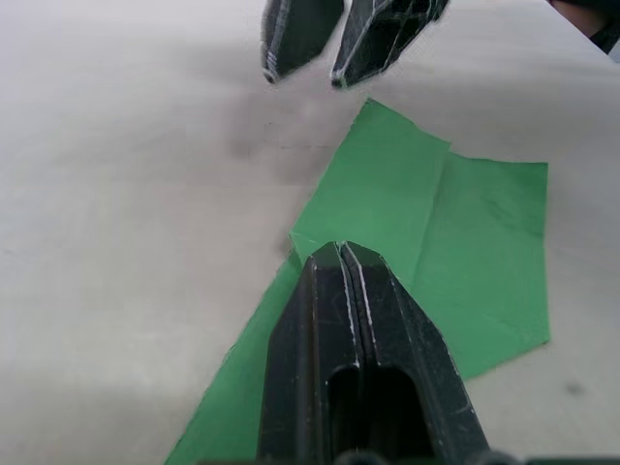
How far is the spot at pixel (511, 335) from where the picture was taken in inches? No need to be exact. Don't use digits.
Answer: Four inches.
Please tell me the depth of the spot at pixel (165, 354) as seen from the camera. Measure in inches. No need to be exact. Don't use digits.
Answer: Four inches.
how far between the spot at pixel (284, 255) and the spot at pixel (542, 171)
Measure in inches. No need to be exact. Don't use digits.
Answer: Four inches.
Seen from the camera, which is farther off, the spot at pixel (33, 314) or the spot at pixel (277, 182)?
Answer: The spot at pixel (277, 182).
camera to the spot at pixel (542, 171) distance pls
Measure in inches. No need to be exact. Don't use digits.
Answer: Six inches.
